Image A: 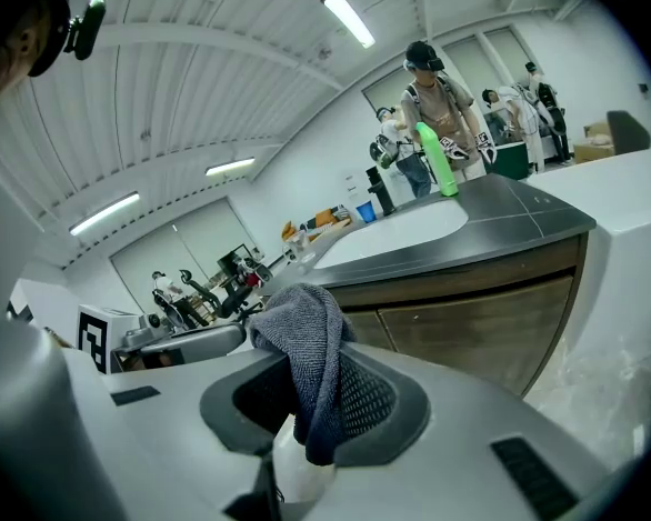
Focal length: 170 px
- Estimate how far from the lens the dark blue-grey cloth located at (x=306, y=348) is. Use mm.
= 84
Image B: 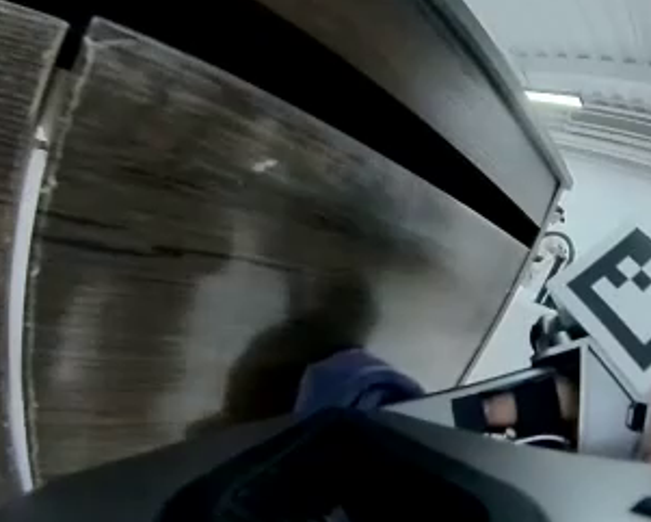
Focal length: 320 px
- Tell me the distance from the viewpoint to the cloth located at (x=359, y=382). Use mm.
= 167
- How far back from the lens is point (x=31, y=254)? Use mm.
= 84
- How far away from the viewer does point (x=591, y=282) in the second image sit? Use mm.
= 127
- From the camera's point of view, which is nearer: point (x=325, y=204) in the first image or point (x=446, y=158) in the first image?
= point (x=446, y=158) in the first image
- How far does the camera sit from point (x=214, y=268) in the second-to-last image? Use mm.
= 3840
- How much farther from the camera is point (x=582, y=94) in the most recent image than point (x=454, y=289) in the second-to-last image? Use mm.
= 2690
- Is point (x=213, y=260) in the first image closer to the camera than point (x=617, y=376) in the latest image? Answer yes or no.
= no
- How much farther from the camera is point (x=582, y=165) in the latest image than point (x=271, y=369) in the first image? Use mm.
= 3413
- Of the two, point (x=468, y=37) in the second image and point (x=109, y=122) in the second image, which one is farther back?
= point (x=468, y=37) in the second image
